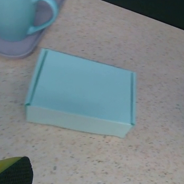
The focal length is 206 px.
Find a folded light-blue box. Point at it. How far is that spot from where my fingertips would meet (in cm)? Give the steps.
Where the fingertips would meet: pixel (125, 168), depth: about 9.3 cm
Folded light-blue box: pixel (81, 94), depth: about 29.6 cm
Ahead = object depth - fingertip depth = 29.6 - 9.3 = 20.3 cm
Right of the fingertips: about -6.2 cm
Down from the fingertips: about -3.3 cm
Distance = sqrt(ahead^2 + right^2 + down^2) = sqrt(20.3^2 + (-6.2)^2 + (-3.3)^2) = 21.5 cm
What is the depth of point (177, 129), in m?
0.378
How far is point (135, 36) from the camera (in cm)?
47.6
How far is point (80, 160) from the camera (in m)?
0.289
